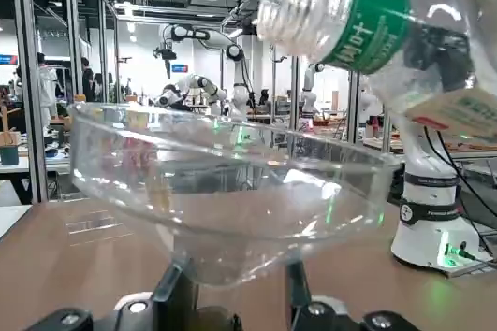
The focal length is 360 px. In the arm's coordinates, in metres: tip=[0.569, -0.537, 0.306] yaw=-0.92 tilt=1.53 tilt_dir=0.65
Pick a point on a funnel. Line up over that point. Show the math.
Funnel: pixel (240, 197)
Where the gripper would land: (240, 316)
Offset right in the image ≈ 0.003 m
Offset up in the image ≈ -0.041 m (measured in the arm's xy plane; from this camera angle, the point appears above the landing spot)
Image right, in the arm's axes = (cos(yaw), sin(yaw)) = (cos(-0.92), sin(-0.92)) = (0.606, -0.796)
Image up, in the arm's axes = (-sin(yaw), cos(yaw)) = (0.796, 0.606)
Move = offset right · image right + offset up · image up = 0.003 · (0.606, -0.796) + (-0.041) · (0.796, 0.606) = (-0.031, -0.027) m
Goal = tip + move = (0.569, -0.537) + (-0.031, -0.027) = (0.538, -0.564) m
Length of the move = √((-0.031)² + (-0.027)²) = 0.041 m
Lined up to begin with (within 0.02 m)? 0.041 ≥ 0.02, so no
